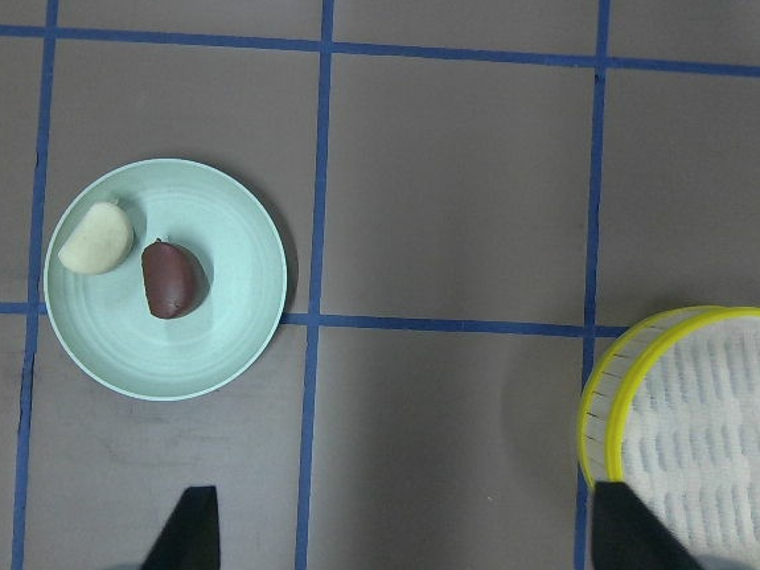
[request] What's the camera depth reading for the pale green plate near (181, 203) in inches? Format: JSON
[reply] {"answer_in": 21.0}
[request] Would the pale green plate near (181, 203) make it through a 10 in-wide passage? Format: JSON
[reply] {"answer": true}
